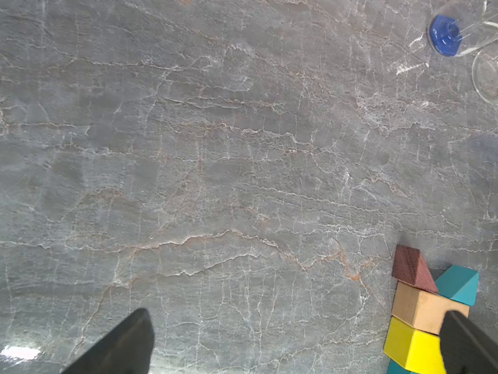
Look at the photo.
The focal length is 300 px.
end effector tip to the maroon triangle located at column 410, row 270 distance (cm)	19.3
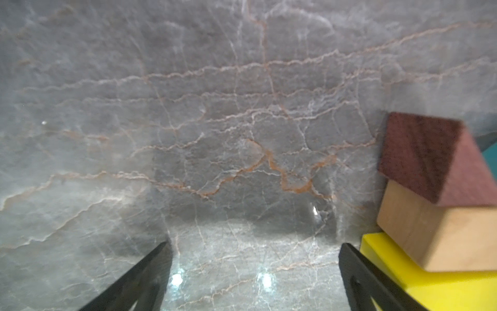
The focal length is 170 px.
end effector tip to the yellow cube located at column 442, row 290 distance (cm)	8.3
